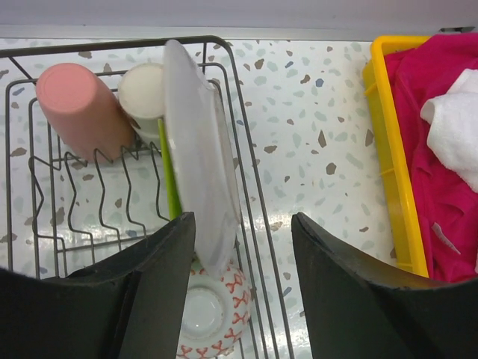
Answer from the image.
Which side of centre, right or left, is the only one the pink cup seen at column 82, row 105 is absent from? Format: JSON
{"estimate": "right"}

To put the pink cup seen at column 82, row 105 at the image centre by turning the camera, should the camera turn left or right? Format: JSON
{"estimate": "left"}

